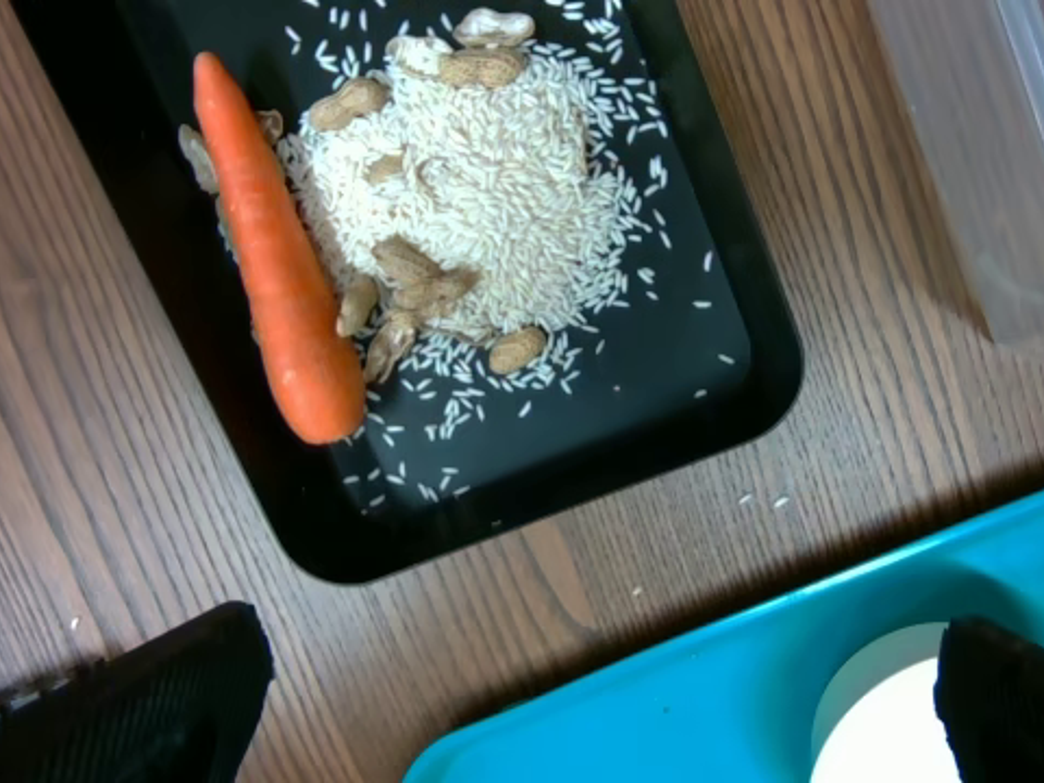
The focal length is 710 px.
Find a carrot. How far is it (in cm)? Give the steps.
Pixel: (309, 357)
Edge pixels: (207, 54), (335, 437)
Size in pixels = √((335 - 207)² + (437 - 54)²) = 404 px
Physical size ≈ 13.4 cm
Distance from the camera = focal length · physical size / size in pixels = 710 · 13.4 / 404 = 23.5 cm
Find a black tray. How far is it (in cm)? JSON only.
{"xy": [614, 433], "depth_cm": 26.8}
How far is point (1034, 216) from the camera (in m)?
0.18
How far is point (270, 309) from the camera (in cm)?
23.7
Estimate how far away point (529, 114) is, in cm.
24.3
